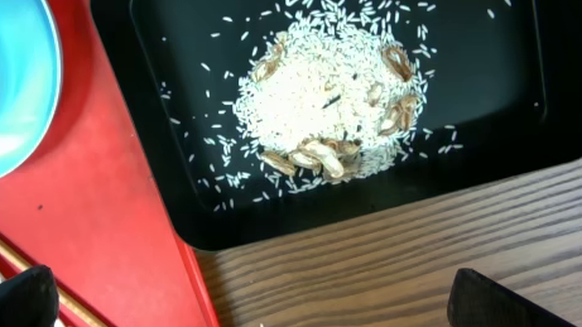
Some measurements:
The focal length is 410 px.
In the left-right direction, the chopstick is displaced from the claw by 18.9 cm to the left.
In the pointing direction, the distance still to close between the jaws and the red tray at (75, 208) is 18.5 cm.
The remaining forward travel before the fingers are even with the chopstick is 17.5 cm.
Relative to the jaws, the side-to-side position of the black tray at (518, 91) is 17.5 cm to the right.
The red tray at (75, 208) is positioned to the gripper's left.
Looking through the camera, the black tray at (518, 91) is about 26.9 cm away.
